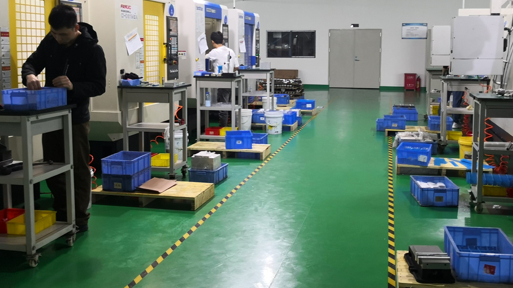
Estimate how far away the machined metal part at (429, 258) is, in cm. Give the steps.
Edge pixels: (410, 257), (449, 257)
Actual size ≈ 23.5 cm
Size in pixels = 449 - 410 = 39 px
Focal length ≈ 520 px
Distance = focal length × actual size / size in pixels = 520 × 23.5 / 39 = 313.3 cm
